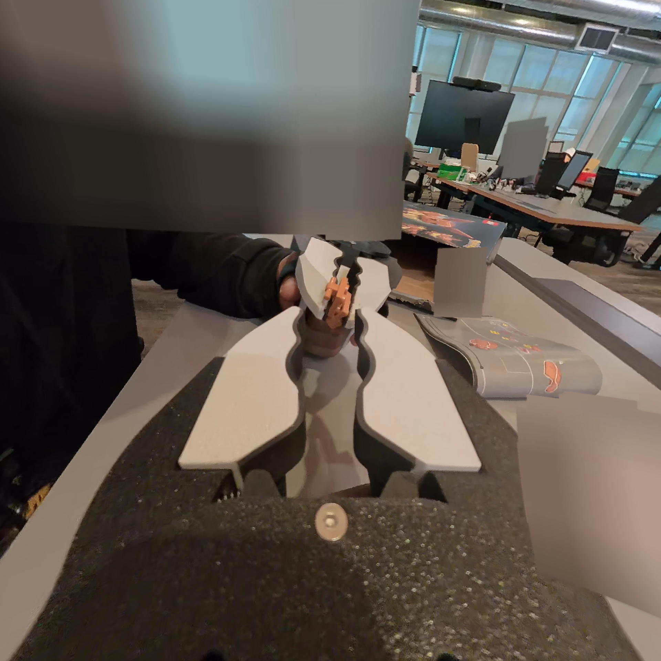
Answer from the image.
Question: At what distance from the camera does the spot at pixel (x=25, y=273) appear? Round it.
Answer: It's about 20 cm away.

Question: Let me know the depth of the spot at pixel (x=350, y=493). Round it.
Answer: Estimated at 19 cm.

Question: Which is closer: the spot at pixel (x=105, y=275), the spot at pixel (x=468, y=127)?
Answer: The spot at pixel (x=105, y=275) is the nearer one.

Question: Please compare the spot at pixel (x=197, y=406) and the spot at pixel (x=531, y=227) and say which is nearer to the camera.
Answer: Going with the spot at pixel (x=197, y=406).

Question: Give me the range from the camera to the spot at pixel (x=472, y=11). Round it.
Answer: I'd say 438 cm.

